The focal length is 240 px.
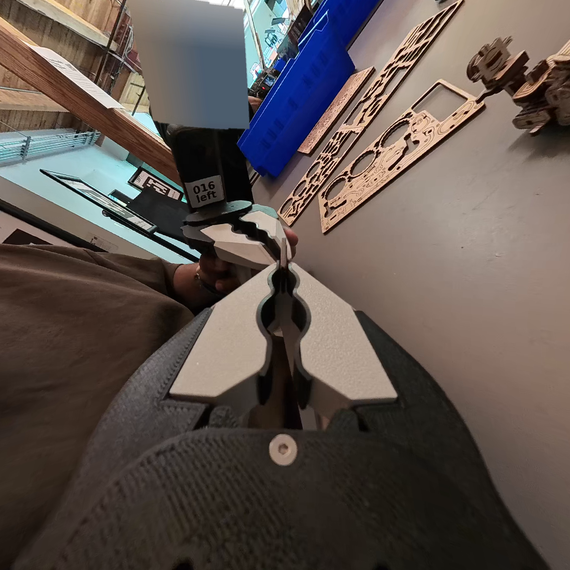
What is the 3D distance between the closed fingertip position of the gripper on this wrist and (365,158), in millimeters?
218

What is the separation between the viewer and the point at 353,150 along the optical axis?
0.325 meters

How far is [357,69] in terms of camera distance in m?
0.478

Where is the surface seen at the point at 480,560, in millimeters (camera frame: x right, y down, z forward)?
(31, 43, 37)

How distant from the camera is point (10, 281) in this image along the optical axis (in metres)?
0.235

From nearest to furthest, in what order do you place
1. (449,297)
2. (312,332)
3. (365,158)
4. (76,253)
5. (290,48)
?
(312,332), (449,297), (365,158), (76,253), (290,48)

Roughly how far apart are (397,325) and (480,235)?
0.071m

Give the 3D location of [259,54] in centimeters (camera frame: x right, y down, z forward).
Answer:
(-20.7, -188.1, 195.1)

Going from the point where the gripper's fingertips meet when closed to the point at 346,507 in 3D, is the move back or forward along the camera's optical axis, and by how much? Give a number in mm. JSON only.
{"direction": "back", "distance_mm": 110}

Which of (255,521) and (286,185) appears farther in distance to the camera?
(286,185)

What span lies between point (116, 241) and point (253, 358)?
3.950m

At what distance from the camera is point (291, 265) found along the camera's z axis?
0.420ft

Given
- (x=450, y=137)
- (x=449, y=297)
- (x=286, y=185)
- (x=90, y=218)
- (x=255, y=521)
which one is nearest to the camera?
(x=255, y=521)

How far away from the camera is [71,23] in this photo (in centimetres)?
319.5

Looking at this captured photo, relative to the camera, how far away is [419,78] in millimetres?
279

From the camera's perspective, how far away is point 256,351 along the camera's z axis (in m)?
0.077

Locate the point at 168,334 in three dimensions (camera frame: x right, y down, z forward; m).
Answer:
(-0.137, 0.059, 0.282)

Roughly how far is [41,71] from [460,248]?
220.8 centimetres

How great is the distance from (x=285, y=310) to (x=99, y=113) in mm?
1994

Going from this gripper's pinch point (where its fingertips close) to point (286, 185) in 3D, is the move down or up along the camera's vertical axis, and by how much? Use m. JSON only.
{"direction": "up", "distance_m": 0.186}

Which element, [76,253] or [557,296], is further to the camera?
[76,253]

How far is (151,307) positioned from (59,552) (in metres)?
0.281

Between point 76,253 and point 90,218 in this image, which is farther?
point 90,218

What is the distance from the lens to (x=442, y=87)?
0.778ft

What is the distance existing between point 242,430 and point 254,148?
57.5 cm

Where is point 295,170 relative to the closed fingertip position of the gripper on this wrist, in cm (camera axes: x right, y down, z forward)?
(2.1, -21.7, 33.2)

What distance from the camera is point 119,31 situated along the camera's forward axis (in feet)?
13.617
